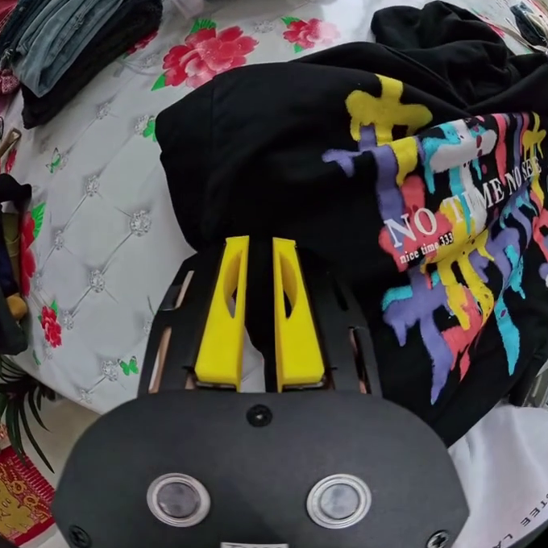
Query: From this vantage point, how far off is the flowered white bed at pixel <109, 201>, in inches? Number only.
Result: 13.8
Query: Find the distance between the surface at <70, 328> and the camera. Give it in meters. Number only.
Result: 0.395
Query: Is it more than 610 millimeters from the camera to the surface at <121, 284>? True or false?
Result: False
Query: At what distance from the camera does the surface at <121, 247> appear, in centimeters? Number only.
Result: 35.7
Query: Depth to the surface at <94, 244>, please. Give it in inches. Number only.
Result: 14.3
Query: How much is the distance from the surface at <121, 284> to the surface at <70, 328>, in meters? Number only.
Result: 0.224
